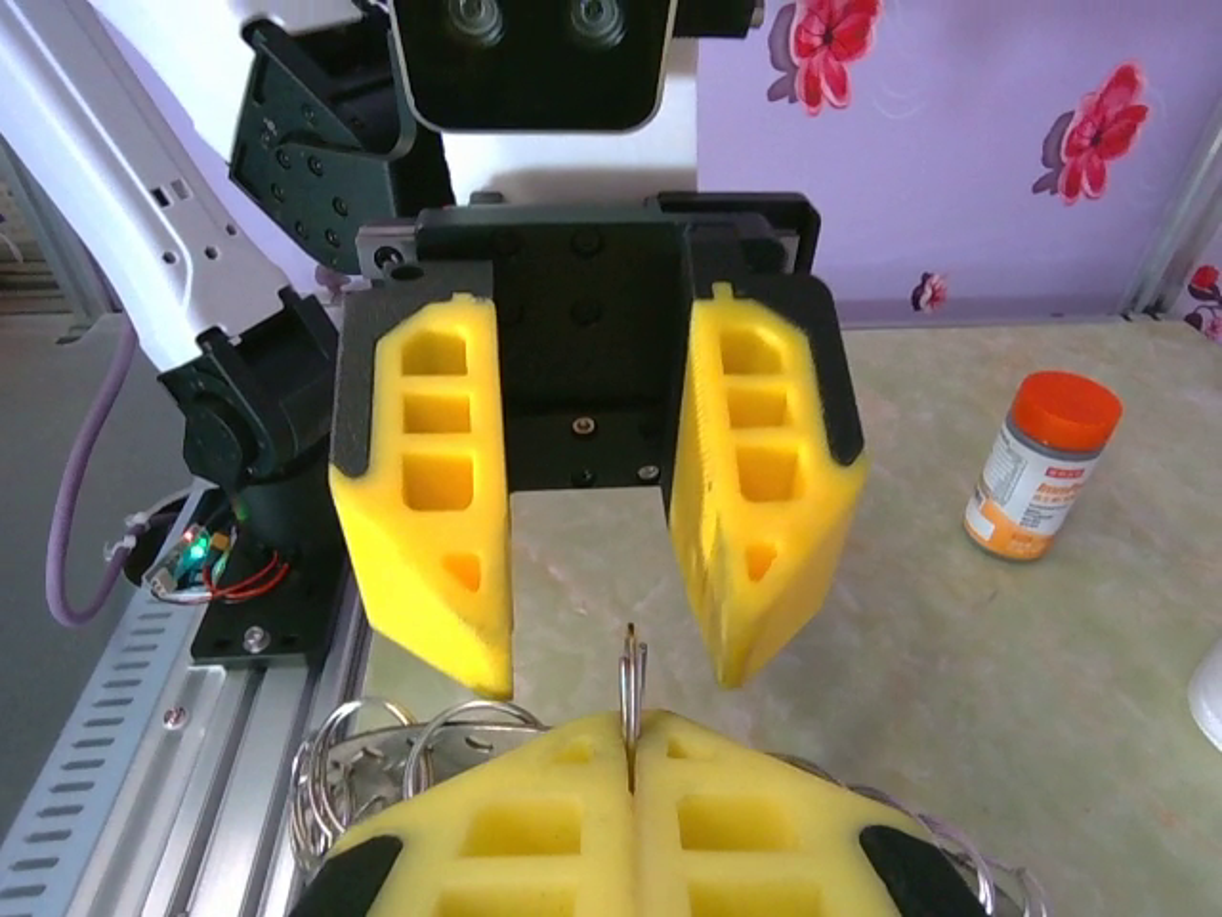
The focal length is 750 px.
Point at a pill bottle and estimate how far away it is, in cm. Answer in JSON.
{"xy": [1062, 419], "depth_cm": 39.1}
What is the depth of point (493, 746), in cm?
34.9
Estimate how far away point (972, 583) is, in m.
0.443
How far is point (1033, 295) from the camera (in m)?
0.769
